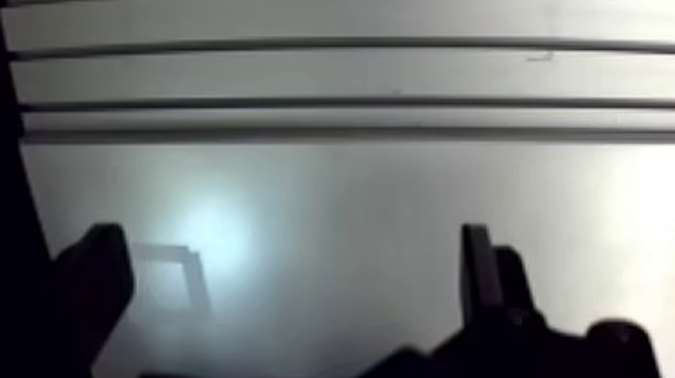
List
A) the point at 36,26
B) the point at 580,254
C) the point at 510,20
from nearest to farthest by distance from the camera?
the point at 510,20
the point at 36,26
the point at 580,254

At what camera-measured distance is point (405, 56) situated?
1.751ft

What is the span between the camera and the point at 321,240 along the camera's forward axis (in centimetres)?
61.7

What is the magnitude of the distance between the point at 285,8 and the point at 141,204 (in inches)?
8.80

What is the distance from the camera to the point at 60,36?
551 millimetres

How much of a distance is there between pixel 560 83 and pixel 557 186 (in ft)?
0.298

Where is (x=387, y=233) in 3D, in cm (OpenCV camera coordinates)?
(4.4, 3.9, 60.7)

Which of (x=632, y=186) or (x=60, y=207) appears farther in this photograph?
(x=60, y=207)

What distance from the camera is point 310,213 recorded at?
60.2 cm

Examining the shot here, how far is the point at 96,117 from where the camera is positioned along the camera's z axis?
23.15 inches

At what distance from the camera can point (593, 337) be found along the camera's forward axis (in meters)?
0.115

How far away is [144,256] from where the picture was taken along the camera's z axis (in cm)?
64.1

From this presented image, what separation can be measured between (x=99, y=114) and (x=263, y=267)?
20.4 cm

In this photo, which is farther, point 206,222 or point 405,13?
point 206,222

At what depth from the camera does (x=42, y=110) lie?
1.936 feet

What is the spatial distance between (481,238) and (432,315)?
50.7 centimetres

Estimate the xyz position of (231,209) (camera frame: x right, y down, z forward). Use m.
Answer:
(-0.094, 0.018, 0.607)

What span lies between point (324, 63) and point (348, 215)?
0.446ft

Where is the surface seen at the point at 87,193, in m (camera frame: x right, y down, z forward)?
(-0.233, 0.006, 0.612)

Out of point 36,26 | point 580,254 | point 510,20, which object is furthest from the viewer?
point 580,254

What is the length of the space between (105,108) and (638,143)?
46.0 cm

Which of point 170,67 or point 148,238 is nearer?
point 170,67

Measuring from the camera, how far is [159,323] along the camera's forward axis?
68.2 cm
